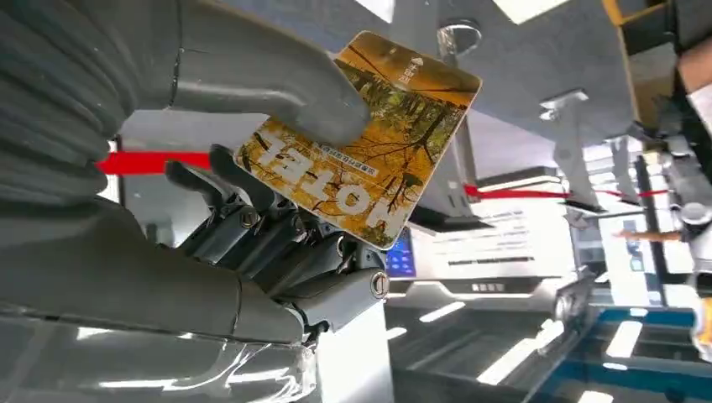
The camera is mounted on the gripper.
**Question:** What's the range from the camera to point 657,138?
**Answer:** 149 cm

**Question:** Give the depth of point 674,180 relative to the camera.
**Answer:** 145 cm

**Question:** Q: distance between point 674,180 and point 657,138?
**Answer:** 18 cm

